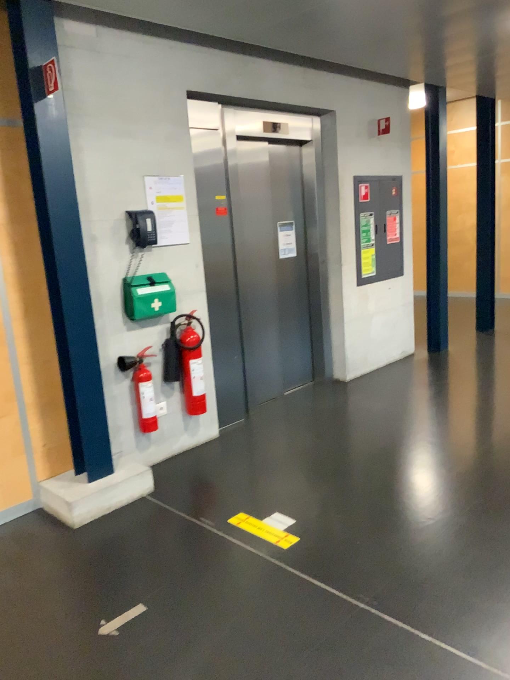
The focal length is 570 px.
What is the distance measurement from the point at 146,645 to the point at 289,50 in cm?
366

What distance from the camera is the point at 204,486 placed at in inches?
128

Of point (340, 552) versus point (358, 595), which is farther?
point (340, 552)

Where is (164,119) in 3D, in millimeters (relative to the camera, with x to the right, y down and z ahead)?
(-549, -1311, 3490)

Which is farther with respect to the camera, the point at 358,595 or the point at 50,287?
the point at 50,287

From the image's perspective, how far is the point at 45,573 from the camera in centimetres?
252

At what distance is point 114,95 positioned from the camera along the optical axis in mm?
3219

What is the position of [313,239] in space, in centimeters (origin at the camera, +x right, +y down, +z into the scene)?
(52, -82, 497)

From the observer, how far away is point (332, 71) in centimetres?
450

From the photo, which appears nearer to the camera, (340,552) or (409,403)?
(340,552)

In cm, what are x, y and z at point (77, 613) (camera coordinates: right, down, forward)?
(-70, 111, 224)

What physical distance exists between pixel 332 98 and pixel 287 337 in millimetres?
2006

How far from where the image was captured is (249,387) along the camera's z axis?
180 inches

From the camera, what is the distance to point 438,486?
3.02m

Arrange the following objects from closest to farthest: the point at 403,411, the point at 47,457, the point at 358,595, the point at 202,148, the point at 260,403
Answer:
the point at 358,595 < the point at 47,457 < the point at 202,148 < the point at 403,411 < the point at 260,403

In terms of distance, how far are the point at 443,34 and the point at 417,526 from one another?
3.09 meters

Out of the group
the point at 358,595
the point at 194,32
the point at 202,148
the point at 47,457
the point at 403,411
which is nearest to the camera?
the point at 358,595

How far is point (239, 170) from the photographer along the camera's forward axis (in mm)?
4227

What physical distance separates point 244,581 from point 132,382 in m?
1.45

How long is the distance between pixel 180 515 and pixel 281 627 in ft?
3.23

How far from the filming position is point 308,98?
443 cm

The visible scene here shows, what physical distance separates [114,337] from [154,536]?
1.17 metres

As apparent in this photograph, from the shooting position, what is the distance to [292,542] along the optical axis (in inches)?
104
